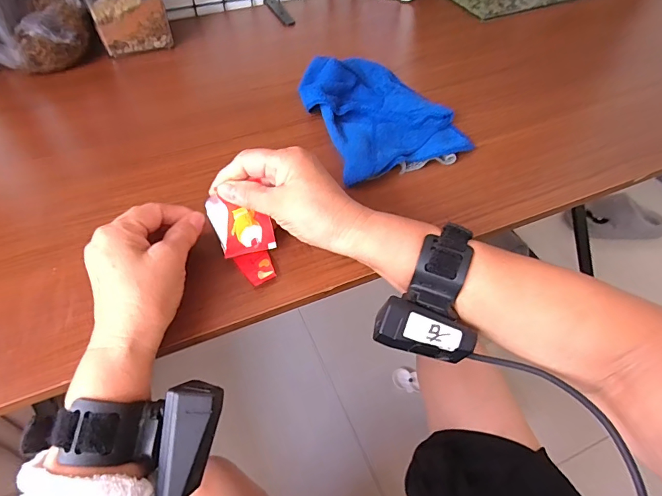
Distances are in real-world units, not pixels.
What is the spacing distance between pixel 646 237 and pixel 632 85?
0.49 meters

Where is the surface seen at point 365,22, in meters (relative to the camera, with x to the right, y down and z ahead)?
(0.065, -0.422, 0.784)

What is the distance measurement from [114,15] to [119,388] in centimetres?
53.6

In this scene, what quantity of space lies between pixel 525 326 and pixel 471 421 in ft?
0.94

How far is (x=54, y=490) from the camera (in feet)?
0.76

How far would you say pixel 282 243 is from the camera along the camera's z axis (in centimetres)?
37.9

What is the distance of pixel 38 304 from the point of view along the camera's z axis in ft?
1.12

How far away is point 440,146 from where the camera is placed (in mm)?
456

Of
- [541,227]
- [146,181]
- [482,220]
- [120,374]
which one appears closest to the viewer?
[120,374]

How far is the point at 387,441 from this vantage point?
35.95 inches

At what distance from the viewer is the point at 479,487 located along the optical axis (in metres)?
0.47

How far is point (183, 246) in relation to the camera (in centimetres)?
31.7

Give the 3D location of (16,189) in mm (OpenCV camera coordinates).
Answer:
(-466, -86, 621)

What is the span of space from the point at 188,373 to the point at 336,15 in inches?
32.26

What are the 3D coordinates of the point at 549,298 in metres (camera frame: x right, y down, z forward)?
(0.147, 0.034, 0.281)

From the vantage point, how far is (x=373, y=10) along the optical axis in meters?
0.76

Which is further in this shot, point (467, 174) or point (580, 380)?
point (467, 174)

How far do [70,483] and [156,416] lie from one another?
0.05 m

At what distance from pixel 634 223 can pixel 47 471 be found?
4.452 feet

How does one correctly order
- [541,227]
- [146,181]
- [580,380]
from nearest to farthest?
[580,380], [146,181], [541,227]

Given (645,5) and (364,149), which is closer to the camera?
(364,149)

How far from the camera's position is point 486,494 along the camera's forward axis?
1.532ft

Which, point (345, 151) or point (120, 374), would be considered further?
point (345, 151)
